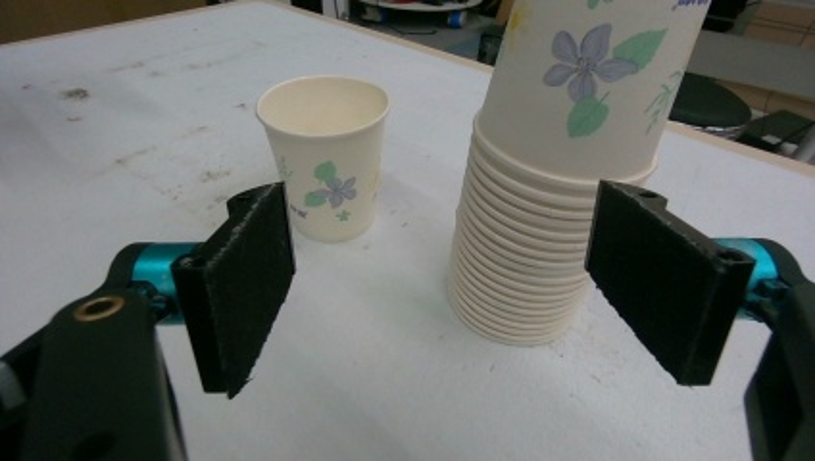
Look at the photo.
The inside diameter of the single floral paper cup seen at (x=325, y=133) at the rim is 6.6 centimeters.
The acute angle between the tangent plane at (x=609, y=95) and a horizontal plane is 85°.
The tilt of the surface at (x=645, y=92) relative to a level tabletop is 85°.
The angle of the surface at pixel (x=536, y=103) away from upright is 6°.
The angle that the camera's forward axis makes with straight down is 48°.
